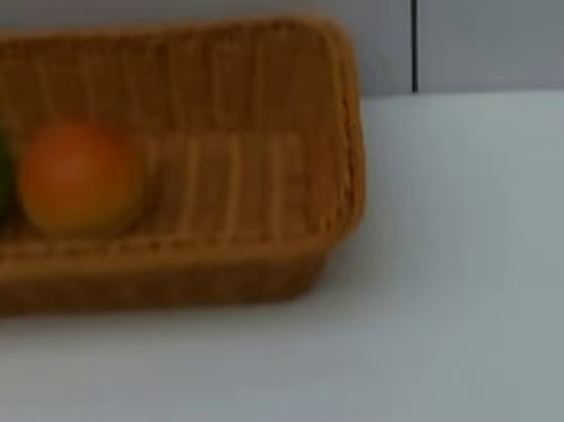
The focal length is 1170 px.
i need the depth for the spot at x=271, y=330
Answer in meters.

0.603 m

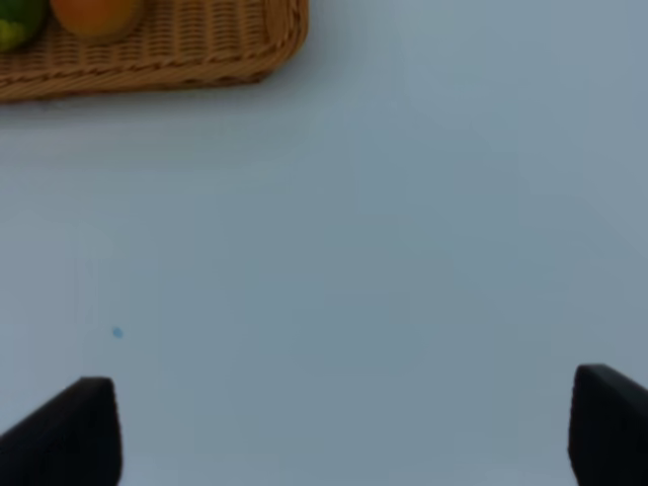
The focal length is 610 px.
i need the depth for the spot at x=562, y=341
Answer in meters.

0.410 m

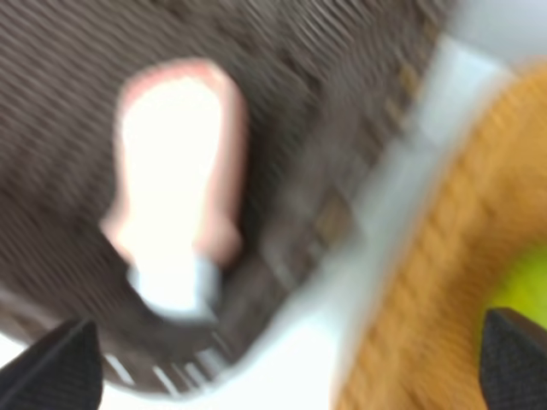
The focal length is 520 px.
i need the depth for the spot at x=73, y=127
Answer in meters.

0.281 m

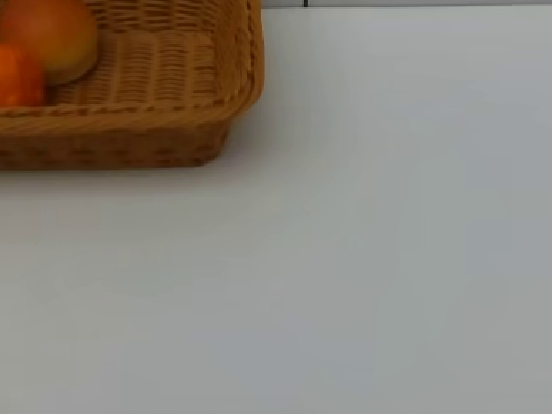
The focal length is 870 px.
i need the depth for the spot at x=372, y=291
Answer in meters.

0.476 m

